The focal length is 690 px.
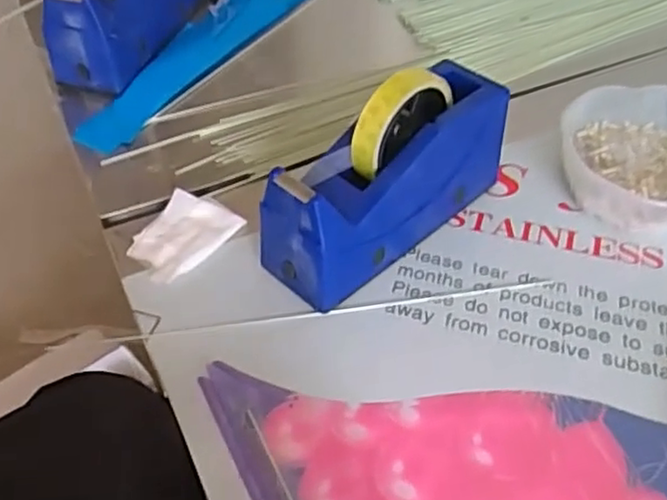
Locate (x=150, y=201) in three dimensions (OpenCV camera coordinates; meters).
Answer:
(-0.150, -0.040, 0.568)

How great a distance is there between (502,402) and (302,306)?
152 mm

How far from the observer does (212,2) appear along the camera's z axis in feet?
2.519

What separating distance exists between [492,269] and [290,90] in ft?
0.912

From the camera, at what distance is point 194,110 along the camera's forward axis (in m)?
0.645

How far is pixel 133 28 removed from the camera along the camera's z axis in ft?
2.085

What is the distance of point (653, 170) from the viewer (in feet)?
1.842

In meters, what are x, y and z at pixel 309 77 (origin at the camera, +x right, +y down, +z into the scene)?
(-0.024, -0.170, 0.679)

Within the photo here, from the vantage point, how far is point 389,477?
16.03 inches

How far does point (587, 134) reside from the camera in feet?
1.941

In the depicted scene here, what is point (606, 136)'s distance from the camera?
591 mm

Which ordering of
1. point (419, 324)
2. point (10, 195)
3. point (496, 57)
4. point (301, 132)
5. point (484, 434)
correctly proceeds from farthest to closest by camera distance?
point (10, 195) > point (496, 57) > point (301, 132) > point (419, 324) > point (484, 434)

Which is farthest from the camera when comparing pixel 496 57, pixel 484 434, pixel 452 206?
pixel 496 57

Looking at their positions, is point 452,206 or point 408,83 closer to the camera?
point 408,83

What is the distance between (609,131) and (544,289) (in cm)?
18.6

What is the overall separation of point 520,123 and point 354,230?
0.846 feet

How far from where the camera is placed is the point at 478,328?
1.580ft

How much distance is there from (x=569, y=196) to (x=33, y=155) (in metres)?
1.064

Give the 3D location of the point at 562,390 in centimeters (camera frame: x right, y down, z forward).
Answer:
(14.8, 9.1, 44.5)

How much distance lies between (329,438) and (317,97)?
0.351 m

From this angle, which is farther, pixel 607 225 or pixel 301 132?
pixel 301 132

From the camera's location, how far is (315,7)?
775 mm

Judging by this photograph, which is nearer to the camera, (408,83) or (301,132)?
(408,83)
